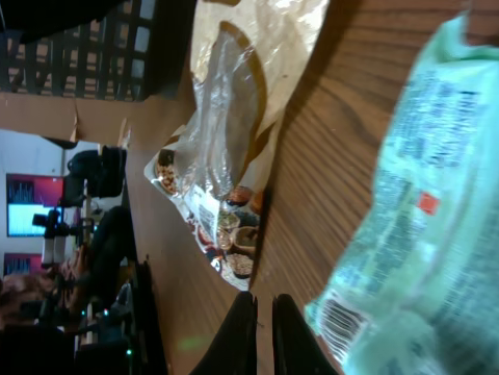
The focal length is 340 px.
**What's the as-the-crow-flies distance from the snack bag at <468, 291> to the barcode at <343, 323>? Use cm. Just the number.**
5

